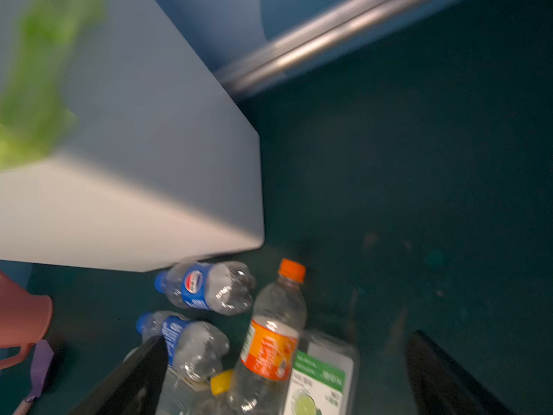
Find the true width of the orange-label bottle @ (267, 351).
0.053 m.
